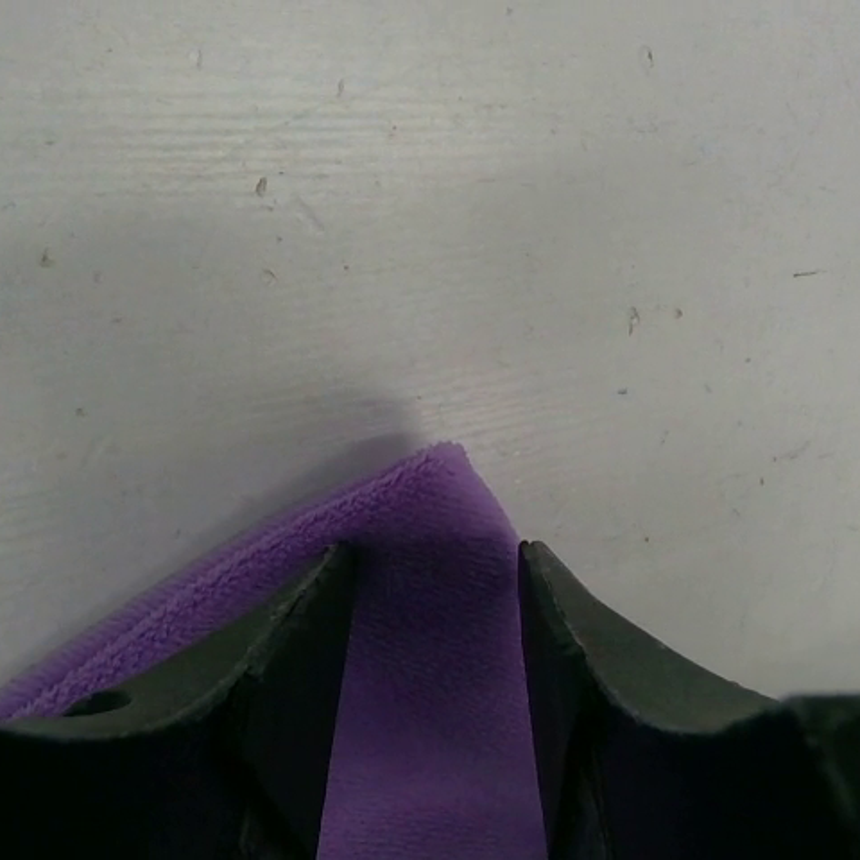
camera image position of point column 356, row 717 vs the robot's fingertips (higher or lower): lower
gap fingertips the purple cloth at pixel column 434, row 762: 74 mm
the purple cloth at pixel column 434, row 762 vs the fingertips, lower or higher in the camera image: lower
